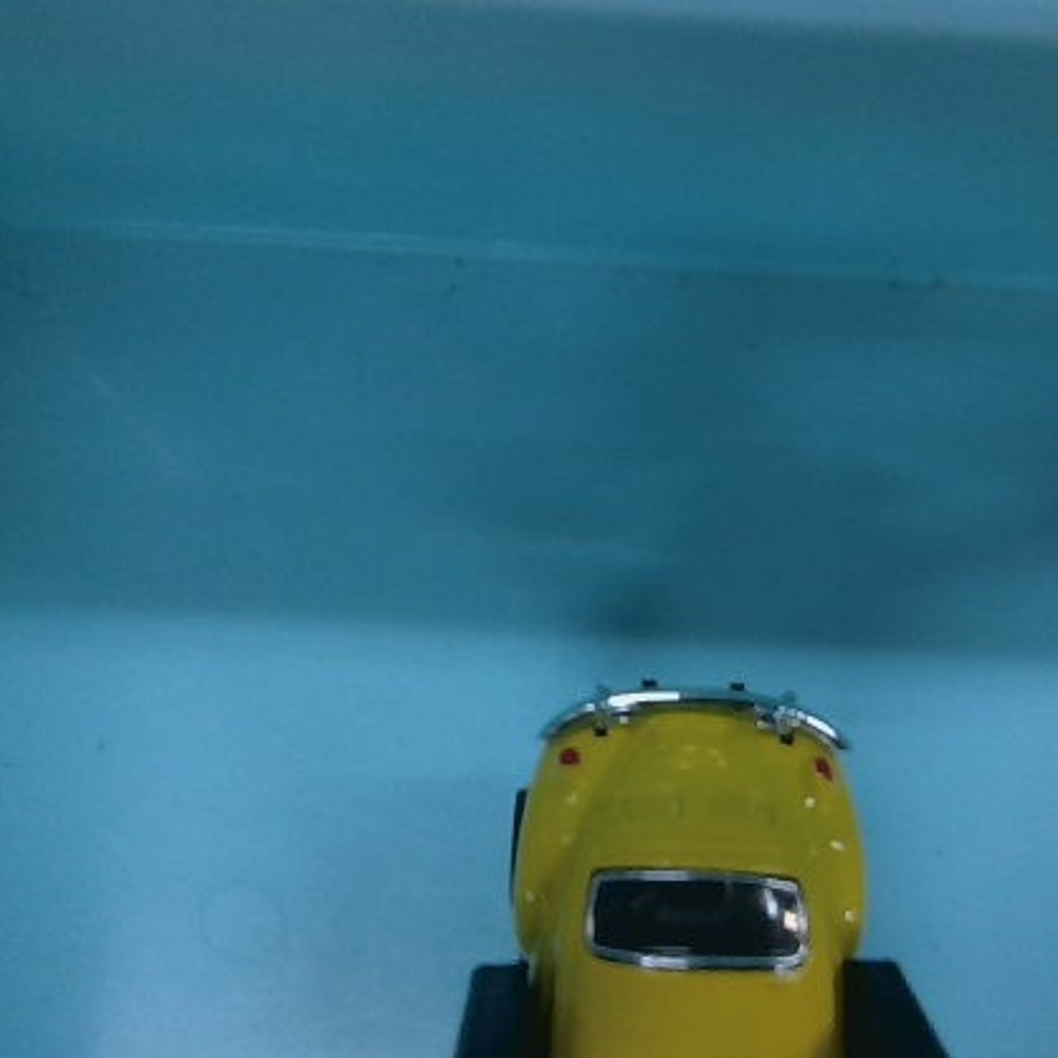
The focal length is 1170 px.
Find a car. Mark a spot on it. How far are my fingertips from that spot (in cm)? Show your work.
Where the fingertips would meet: at (686, 1039), depth ~ 16.0 cm
Car: at (694, 952), depth ~ 13.7 cm
Forward = object depth - fingertip depth = 13.7 - 16.0 = -2.3 cm
Right of the fingertips ~ -0.1 cm
Down from the fingertips ~ -1.9 cm
Distance = sqrt(forward**2 + right**2 + down**2) = sqrt((-2.3)**2 + (-0.1)**2 + (-1.9)**2) = 3.0 cm
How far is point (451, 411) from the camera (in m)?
0.18
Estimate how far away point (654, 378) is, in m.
0.18
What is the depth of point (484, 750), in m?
0.19
